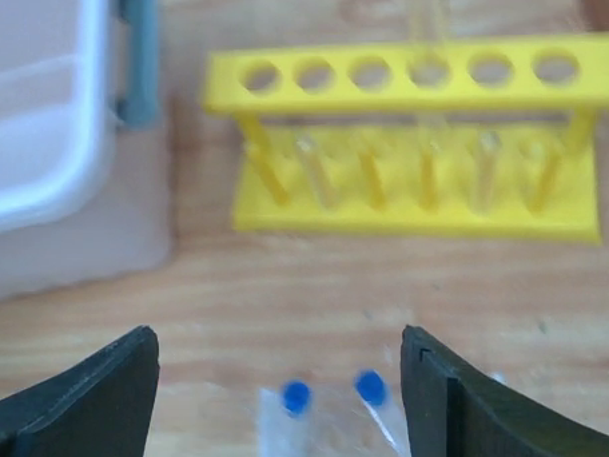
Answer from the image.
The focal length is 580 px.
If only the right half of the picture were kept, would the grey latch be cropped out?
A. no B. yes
B.
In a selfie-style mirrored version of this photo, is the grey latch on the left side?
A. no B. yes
A.
